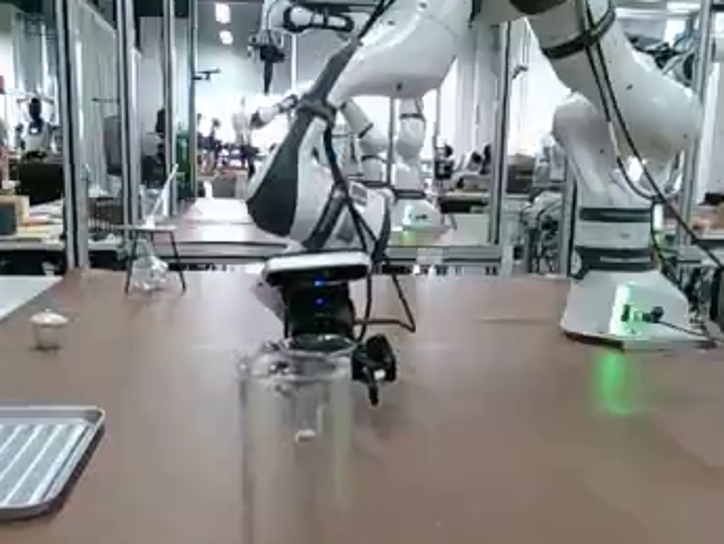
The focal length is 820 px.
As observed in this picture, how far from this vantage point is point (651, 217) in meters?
1.29

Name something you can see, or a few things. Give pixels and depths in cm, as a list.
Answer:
- test tube (294,469): 14.0 cm

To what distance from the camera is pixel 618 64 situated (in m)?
1.15

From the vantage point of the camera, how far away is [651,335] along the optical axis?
4.167 feet

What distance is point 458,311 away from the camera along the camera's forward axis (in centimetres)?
149.3

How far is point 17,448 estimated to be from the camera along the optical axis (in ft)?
2.44

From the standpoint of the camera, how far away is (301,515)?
0.14 m

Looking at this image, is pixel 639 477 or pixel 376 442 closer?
pixel 639 477

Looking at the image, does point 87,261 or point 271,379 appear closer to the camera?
point 271,379

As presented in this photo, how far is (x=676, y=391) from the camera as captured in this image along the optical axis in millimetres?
1013

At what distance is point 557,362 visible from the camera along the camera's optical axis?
114.7cm

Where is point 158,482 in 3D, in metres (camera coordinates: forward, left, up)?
(0.690, 0.176, -0.182)

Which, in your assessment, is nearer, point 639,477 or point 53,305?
point 639,477

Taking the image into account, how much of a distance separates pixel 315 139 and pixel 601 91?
0.45 meters

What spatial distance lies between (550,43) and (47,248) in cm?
188.1

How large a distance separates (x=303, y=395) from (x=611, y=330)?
119.9cm

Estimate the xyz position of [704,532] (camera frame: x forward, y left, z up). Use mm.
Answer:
(615, -264, -201)

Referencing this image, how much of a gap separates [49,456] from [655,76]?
94.5 centimetres
